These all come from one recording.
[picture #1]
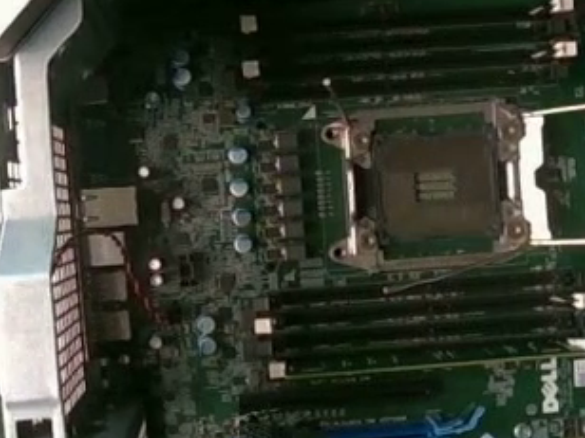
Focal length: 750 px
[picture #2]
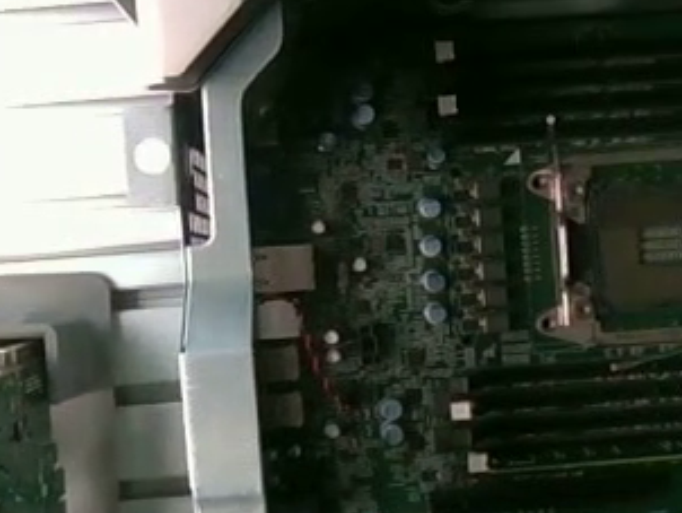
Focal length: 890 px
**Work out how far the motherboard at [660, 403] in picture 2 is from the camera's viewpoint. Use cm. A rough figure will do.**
34 cm.

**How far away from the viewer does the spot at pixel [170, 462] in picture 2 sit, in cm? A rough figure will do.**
37 cm.

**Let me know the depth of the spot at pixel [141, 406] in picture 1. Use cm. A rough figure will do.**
33 cm.

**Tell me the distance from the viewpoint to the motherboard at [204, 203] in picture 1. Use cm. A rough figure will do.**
35 cm.

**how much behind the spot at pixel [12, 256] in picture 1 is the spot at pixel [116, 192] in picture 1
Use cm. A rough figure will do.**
12 cm.

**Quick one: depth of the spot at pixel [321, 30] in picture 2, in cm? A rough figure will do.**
34 cm.

